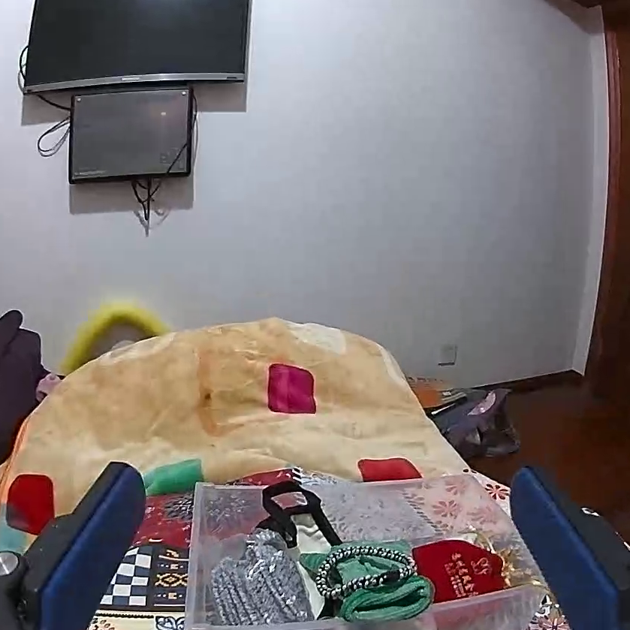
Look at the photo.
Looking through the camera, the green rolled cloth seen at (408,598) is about 248 millimeters away.
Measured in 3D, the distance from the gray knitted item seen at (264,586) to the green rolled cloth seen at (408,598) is 97 millimeters.
